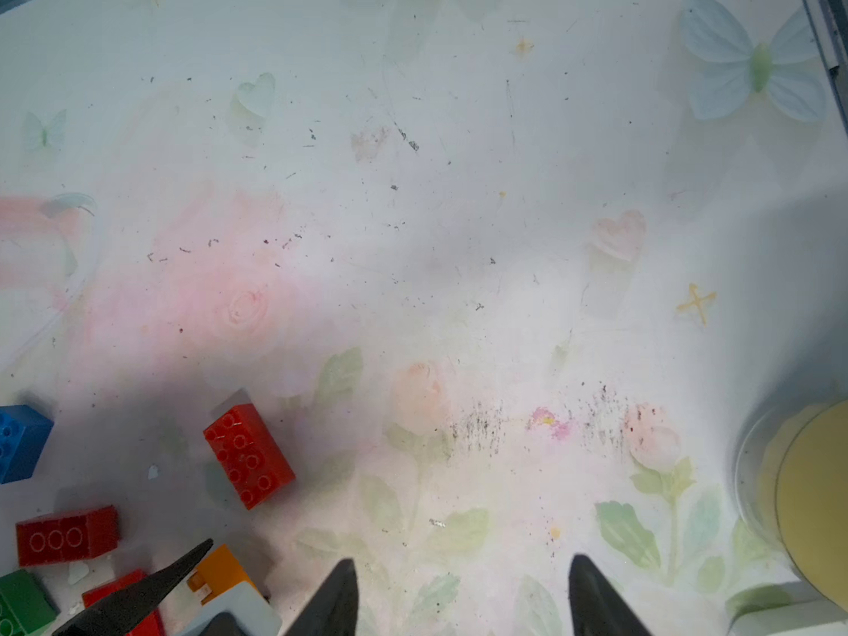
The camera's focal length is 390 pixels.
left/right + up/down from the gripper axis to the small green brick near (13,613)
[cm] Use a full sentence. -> To center the small green brick near (13,613) on the tool axis, the gripper moves 33.6 centimeters to the left and 20.6 centimeters down.
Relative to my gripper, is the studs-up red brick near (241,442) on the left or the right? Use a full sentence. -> To line up with the studs-up red brick near (241,442), the gripper must shift left.
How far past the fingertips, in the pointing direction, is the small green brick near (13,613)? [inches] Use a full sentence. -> The approach depth from the fingertips to the small green brick near (13,613) is about 4.5 inches.
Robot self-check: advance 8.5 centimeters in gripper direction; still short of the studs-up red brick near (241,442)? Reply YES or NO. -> YES.
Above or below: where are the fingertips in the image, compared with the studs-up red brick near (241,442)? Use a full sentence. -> In the image, the fingertips are below the studs-up red brick near (241,442).
